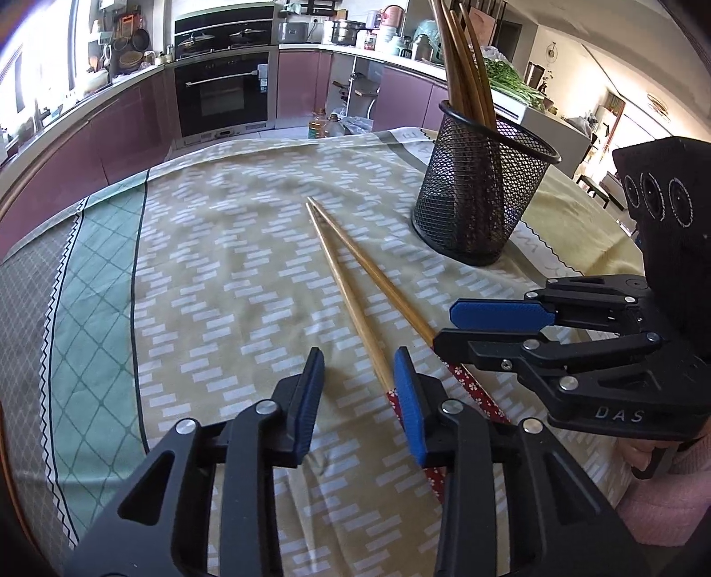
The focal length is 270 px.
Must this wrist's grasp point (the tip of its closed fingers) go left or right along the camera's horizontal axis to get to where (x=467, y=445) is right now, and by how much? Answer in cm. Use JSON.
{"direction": "right", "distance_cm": 2.9}

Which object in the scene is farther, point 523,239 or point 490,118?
point 523,239

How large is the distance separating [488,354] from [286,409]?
3.20 inches

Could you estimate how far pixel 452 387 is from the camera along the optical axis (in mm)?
130

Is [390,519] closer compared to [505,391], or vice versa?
[390,519]

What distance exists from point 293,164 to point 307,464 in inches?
9.65

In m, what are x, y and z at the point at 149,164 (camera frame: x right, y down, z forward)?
(-1.229, -0.730, 1.145)

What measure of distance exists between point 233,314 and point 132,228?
136mm

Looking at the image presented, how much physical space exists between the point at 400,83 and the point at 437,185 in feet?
3.866

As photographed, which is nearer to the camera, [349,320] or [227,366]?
[227,366]

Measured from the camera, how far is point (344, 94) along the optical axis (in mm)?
1564

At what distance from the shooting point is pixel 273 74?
1599 millimetres

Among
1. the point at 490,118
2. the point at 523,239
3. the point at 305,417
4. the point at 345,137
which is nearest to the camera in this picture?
the point at 305,417

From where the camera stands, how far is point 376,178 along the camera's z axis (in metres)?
0.244

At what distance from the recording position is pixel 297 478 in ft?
0.306

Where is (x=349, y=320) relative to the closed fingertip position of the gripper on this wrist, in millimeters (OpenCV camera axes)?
(-4, -17, 16)

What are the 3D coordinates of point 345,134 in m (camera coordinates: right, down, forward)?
(-0.080, -1.004, 1.598)

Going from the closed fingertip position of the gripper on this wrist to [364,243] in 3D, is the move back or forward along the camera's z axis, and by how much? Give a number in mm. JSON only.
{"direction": "forward", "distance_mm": 54}

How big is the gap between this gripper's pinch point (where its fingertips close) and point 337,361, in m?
0.010

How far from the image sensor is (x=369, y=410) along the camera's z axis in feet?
0.386

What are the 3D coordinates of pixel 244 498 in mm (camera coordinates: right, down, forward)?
(-25, 46, 42)

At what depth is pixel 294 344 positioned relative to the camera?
0.134m

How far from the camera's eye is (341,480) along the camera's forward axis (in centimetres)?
9.5

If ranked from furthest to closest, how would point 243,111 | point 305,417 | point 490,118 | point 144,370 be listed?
1. point 243,111
2. point 490,118
3. point 144,370
4. point 305,417

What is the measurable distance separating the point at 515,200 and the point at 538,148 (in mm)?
58

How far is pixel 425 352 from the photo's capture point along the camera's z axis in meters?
0.141

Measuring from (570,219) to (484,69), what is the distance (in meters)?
0.248
